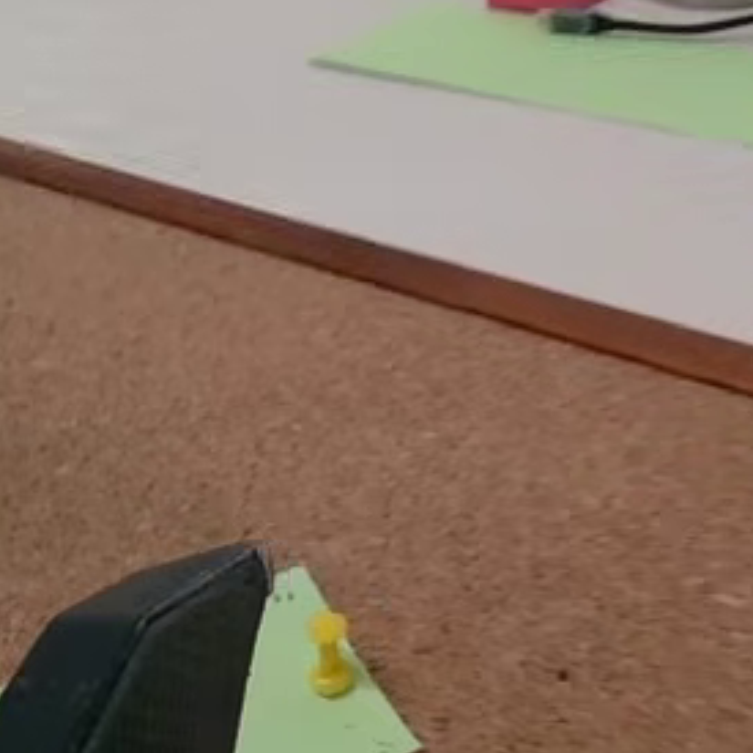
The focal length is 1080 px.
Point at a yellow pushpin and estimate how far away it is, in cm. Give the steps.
Pixel: (335, 677)
Endpoints: (332, 611), (332, 696)
Size in the image = 696 - 611 = 85 px
Real size ≈ 1.4 cm
Depth = focal length × real size / size in the image = 1080 × 1.4 / 85 = 17.8 cm
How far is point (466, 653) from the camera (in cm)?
19.2
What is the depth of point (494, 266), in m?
0.326
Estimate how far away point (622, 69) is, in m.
0.465
